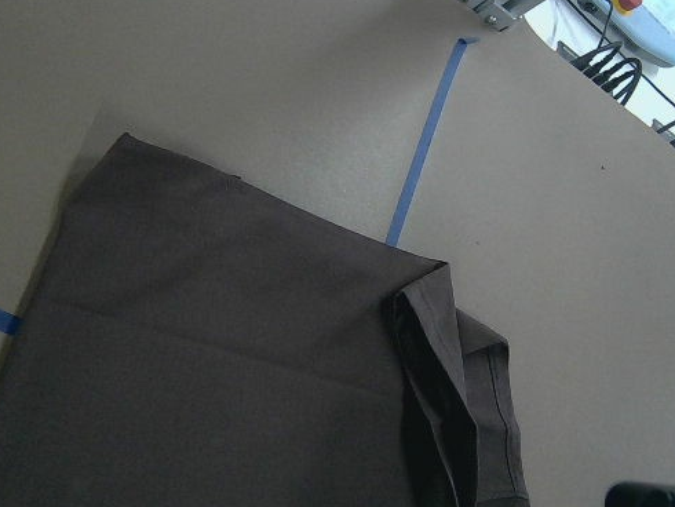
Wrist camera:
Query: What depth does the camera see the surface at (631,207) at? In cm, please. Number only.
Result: 61.0
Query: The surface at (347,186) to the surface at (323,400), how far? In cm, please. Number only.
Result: 14.9
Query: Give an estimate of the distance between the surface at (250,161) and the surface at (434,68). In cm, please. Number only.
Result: 18.6
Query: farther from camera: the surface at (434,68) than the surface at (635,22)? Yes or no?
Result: no
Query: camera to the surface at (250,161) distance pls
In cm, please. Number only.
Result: 42.7
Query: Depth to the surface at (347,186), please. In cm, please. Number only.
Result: 46.0
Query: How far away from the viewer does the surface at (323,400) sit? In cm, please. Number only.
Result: 42.8
